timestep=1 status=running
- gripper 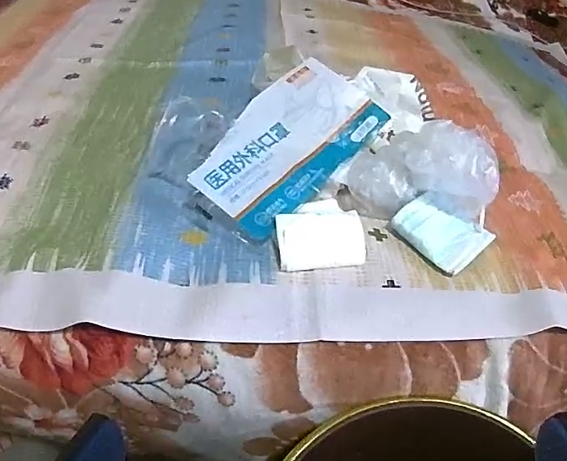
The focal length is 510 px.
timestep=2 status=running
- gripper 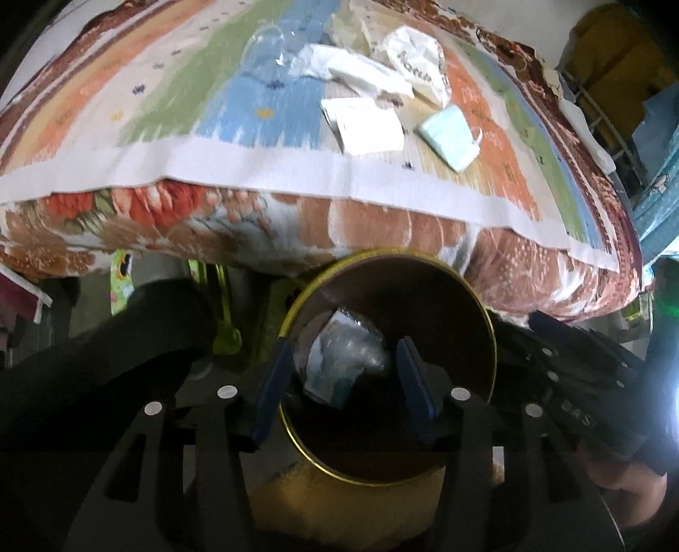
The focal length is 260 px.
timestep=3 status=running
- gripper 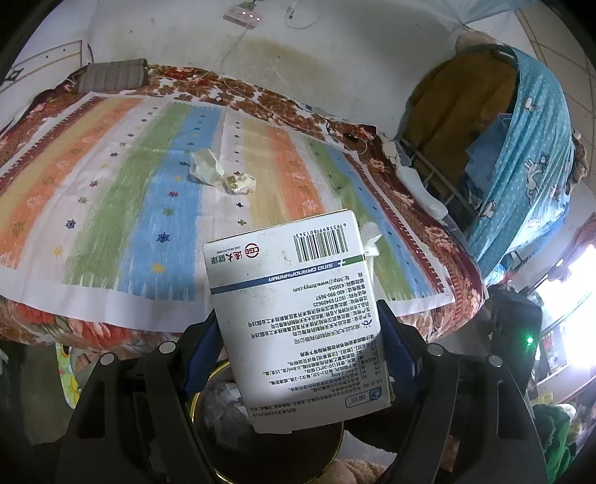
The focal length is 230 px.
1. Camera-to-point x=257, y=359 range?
That's 0.093 m.
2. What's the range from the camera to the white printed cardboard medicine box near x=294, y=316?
I'd say 0.096 m.
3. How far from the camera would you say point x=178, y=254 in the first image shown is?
About 0.369 m.
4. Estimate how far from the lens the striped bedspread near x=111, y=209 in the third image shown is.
Around 0.302 m.
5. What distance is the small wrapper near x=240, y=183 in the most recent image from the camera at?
That's 0.476 m.
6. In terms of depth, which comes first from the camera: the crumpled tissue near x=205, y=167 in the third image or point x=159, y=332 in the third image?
Looks like point x=159, y=332 in the third image.
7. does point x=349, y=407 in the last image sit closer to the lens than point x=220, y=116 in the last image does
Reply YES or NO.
YES
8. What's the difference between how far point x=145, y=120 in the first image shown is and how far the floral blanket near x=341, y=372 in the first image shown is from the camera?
Point x=145, y=120 in the first image shown is 0.185 m farther back.
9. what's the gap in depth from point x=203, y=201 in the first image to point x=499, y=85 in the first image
I'd say 0.351 m.
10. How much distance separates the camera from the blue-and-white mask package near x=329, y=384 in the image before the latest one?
About 0.405 m.
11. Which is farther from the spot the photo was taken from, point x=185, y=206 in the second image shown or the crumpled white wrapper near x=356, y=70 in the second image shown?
The crumpled white wrapper near x=356, y=70 in the second image shown, by depth.
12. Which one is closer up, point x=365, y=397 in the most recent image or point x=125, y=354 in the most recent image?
Point x=365, y=397 in the most recent image is in front.
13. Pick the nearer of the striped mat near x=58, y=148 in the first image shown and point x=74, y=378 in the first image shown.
Looks like point x=74, y=378 in the first image shown.
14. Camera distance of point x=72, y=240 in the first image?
Looks like 0.364 m.
